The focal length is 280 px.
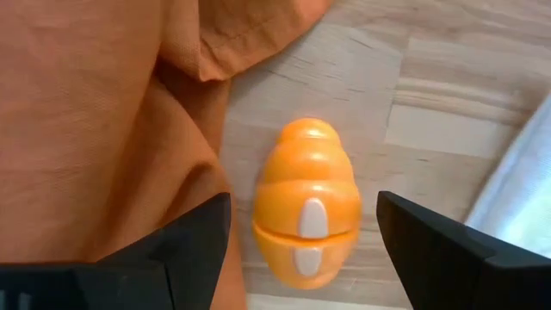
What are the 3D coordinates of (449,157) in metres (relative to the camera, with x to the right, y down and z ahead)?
(0.075, 0.001, 0.125)

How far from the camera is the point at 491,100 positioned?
4.61 inches

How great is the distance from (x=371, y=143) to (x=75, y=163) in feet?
0.34

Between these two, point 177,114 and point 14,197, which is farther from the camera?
point 177,114

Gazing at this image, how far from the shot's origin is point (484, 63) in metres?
0.11

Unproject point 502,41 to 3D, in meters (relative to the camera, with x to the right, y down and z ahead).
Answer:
(0.088, -0.045, 0.110)

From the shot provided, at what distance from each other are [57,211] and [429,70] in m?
0.13

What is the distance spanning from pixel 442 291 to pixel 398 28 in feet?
0.30

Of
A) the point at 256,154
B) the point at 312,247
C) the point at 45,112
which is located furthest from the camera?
the point at 256,154

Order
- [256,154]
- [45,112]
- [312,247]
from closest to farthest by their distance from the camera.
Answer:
[45,112] → [312,247] → [256,154]

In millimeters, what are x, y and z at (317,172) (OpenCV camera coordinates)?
(12, 6, 97)

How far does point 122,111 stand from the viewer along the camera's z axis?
7.1 cm

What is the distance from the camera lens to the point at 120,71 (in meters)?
0.07

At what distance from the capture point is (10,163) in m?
0.06

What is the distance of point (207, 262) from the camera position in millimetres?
81

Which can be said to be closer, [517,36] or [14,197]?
[14,197]

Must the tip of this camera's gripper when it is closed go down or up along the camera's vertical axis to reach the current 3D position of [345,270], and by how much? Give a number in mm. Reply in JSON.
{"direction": "down", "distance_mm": 41}

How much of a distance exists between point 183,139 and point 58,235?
0.05m

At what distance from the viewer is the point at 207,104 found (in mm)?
111

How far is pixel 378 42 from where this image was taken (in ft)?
0.36

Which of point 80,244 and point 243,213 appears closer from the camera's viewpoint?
point 80,244

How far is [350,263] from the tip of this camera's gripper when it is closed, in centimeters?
5.4

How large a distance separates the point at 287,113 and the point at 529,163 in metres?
0.10

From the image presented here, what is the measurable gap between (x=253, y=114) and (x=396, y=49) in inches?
2.47

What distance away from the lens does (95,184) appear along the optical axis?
0.07 meters

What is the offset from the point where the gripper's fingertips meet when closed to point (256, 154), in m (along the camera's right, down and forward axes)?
(-0.021, -0.019, 0.014)

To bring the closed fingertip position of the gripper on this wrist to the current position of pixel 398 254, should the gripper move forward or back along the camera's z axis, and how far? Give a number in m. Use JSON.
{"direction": "back", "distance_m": 0.019}
